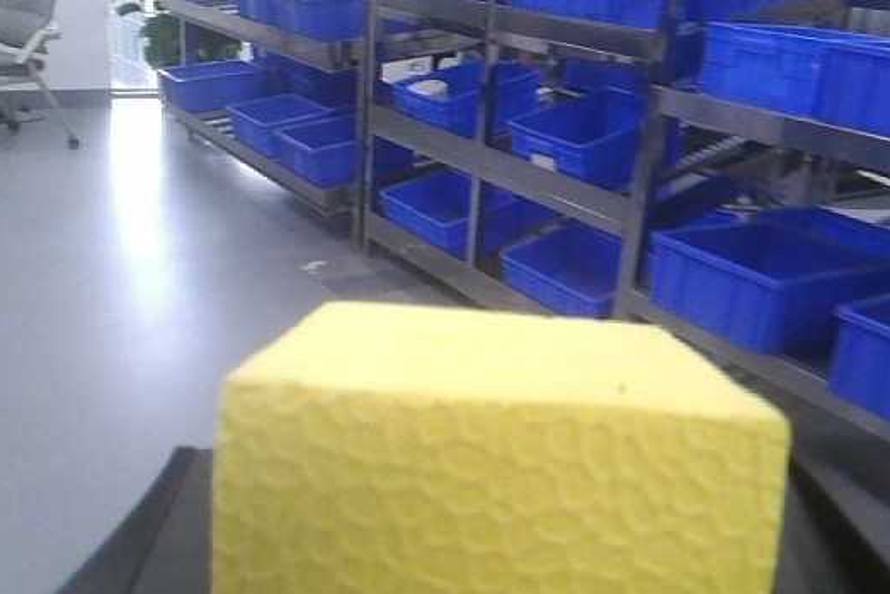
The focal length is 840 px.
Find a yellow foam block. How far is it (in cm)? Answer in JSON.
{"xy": [494, 514], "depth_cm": 7.9}
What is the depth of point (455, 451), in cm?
7.7
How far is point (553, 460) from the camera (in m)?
0.077
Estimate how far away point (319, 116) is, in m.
3.689
